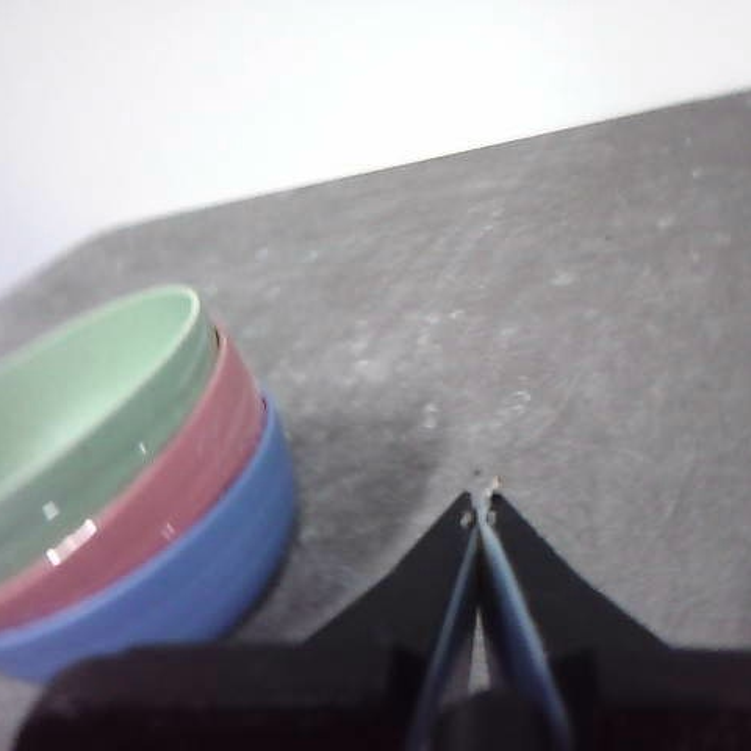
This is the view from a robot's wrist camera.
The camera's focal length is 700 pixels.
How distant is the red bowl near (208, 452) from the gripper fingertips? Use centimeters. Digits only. 14.7
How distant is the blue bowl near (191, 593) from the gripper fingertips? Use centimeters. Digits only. 15.8
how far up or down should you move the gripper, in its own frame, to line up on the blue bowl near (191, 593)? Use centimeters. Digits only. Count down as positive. 8.8
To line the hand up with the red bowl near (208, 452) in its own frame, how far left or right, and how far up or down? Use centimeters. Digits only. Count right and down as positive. [-9.4, 4.3]
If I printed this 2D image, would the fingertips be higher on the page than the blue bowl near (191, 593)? yes
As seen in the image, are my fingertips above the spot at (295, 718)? yes
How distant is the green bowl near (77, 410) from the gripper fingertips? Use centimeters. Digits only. 27.4
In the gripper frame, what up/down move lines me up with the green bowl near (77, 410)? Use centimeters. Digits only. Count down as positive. 6.4
